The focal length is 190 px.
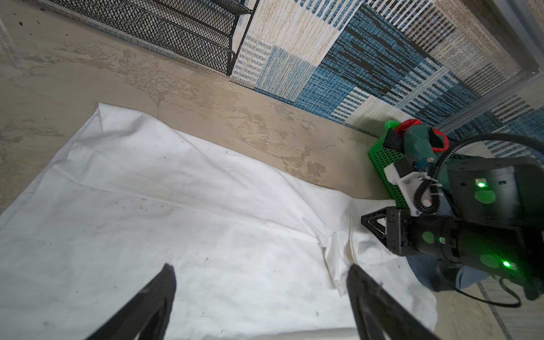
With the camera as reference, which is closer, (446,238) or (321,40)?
(446,238)

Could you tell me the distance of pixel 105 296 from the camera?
0.197 m

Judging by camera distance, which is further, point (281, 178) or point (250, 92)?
point (250, 92)

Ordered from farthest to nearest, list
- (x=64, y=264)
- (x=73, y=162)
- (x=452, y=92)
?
1. (x=452, y=92)
2. (x=73, y=162)
3. (x=64, y=264)

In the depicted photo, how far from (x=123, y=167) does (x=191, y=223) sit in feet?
0.389

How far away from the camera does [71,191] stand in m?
0.225

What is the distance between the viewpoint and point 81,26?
35.0 centimetres

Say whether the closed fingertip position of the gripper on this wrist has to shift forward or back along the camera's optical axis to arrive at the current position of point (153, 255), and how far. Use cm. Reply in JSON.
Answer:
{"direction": "forward", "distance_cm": 13.6}

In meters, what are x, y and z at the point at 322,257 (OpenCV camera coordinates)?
(0.108, 0.153, 0.335)

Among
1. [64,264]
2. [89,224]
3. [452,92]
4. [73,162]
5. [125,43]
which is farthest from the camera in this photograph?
[452,92]

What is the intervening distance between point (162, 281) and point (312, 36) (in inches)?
19.84

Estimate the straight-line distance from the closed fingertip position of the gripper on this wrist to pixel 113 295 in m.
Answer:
0.202

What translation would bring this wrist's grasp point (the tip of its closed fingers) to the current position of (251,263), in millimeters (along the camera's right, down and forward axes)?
(-13, 83, 181)

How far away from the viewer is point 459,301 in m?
0.451

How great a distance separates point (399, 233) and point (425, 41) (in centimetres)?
45.9

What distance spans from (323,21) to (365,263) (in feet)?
1.570

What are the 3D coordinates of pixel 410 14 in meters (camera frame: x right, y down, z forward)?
(0.326, -0.307, 0.414)

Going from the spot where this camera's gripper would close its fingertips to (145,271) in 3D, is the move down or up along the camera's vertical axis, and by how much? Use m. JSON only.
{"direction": "down", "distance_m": 0.064}

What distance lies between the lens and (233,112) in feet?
1.366

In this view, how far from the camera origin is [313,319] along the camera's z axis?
27.8 centimetres

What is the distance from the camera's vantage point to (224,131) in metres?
0.379

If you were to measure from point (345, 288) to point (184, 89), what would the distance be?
46.0cm

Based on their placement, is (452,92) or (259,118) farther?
(452,92)

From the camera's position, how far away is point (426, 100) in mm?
610

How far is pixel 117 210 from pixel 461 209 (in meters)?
0.422

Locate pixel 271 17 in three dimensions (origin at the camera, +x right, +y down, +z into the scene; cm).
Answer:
(2.2, -28.9, 40.1)

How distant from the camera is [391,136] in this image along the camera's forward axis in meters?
0.492
